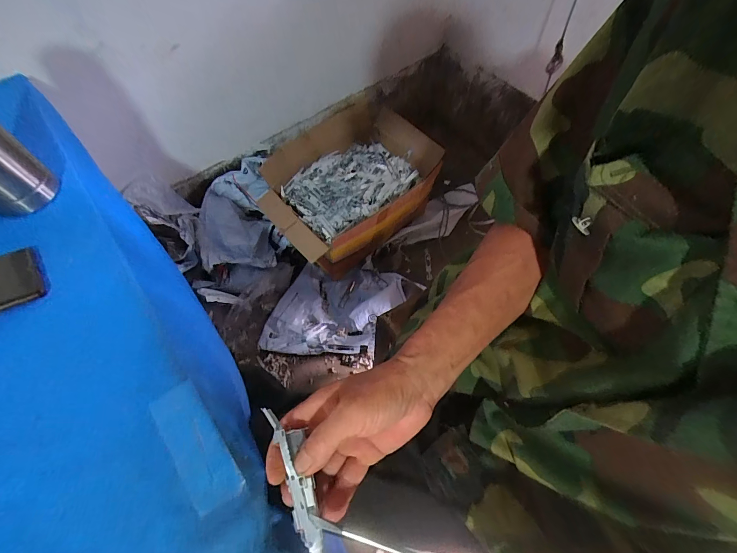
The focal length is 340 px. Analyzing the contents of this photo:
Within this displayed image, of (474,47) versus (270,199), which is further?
(474,47)

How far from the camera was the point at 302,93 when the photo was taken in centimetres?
95.0

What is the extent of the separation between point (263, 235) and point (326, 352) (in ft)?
1.307

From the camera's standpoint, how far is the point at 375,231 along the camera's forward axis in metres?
0.977

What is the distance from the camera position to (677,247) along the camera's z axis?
18.3 cm

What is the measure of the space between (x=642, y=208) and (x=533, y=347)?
16.4cm

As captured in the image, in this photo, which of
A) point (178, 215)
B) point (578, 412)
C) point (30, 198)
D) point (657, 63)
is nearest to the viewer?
point (657, 63)

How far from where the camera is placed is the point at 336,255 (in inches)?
36.68

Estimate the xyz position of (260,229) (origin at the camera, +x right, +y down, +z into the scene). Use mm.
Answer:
(-326, -140, 1022)

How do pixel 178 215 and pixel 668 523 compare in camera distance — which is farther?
pixel 178 215

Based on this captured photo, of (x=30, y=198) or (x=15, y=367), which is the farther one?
(x=30, y=198)

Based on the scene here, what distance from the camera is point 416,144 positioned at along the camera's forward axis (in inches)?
40.16

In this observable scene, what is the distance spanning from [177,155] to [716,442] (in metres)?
1.209

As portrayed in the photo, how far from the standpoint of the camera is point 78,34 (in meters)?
0.595

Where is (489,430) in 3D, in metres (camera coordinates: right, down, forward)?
(0.120, 0.153, 0.337)

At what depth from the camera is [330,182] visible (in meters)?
1.011

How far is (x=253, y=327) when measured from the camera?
102.3 cm

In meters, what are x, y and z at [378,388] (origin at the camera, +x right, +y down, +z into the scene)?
(0.008, 0.090, 0.272)

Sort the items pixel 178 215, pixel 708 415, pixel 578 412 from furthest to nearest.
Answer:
pixel 178 215 > pixel 578 412 > pixel 708 415

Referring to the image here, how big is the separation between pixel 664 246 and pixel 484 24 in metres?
1.168

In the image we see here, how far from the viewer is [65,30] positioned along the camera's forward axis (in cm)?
58.6

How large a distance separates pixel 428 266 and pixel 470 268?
0.791 meters

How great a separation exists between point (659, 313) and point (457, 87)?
4.035ft
